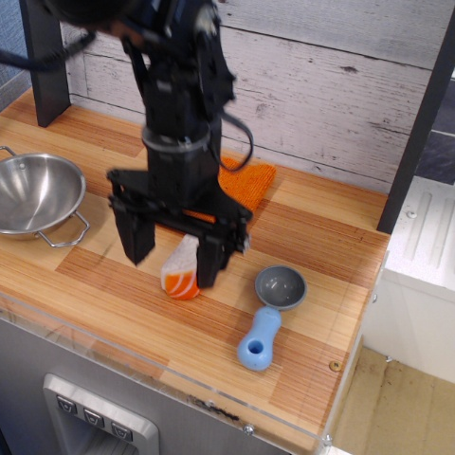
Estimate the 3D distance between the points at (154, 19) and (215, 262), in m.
0.16
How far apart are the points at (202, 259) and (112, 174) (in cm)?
8.2
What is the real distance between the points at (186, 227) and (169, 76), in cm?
10.1
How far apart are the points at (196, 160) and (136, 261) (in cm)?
9.9
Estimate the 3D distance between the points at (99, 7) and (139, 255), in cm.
21.9
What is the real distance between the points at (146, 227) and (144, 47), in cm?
15.0
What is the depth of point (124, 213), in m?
0.38
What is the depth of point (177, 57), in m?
0.28
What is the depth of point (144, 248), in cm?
41.4
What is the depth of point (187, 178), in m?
0.34
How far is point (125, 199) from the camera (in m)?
0.38
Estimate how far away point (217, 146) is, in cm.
36.4
